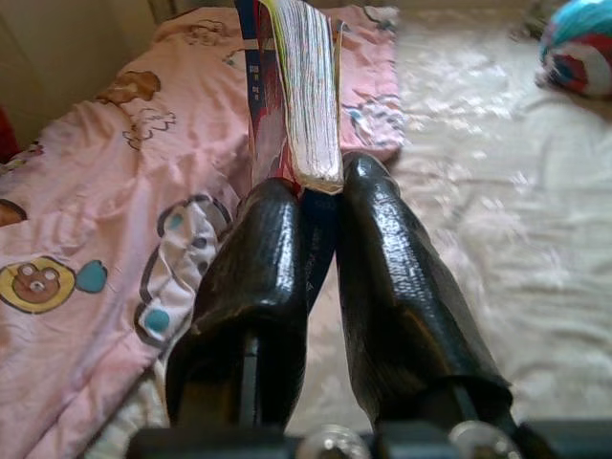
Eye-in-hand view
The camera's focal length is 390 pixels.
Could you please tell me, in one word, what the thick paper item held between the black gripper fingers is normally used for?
Reading
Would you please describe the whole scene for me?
Two shiny black gripper fingers are holding a thick book with its page edges showing. Below and behind it are a pink cloth printed with cartoon designs and a pale patterned cloth. A partly visible blue, red and white item sits at the upper right.
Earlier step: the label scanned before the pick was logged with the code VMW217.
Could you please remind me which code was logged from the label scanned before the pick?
The logged code was VMW217.
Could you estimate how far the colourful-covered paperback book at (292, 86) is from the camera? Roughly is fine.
It's 9 cm away.
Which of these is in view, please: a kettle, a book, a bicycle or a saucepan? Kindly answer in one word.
Book
